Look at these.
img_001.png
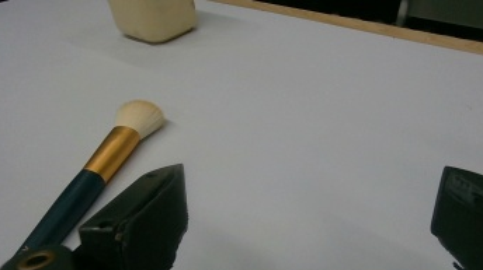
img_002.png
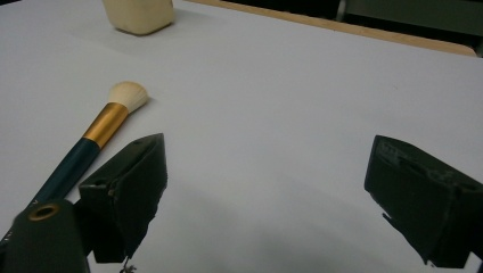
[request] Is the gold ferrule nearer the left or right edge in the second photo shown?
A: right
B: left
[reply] B
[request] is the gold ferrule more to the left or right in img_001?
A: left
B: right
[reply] A
